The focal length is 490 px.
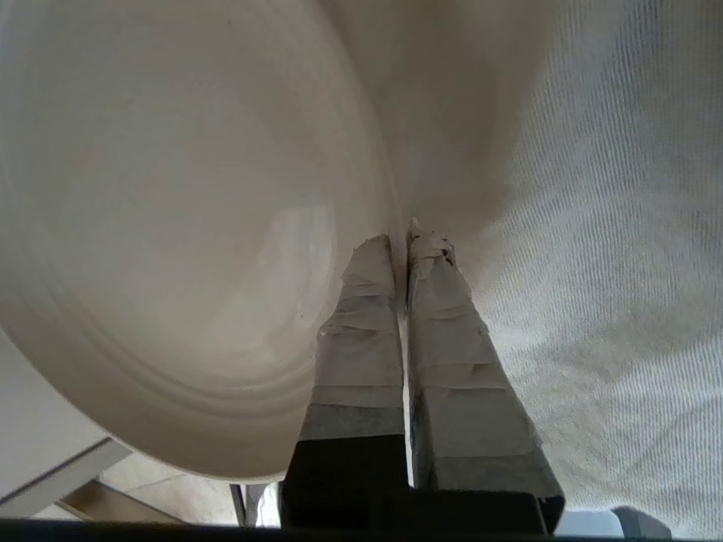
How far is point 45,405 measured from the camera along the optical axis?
0.244 meters

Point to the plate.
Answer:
(139, 226)

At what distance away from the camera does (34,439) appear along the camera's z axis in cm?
24.0

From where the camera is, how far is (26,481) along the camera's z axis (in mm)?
236

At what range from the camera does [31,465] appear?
238 millimetres
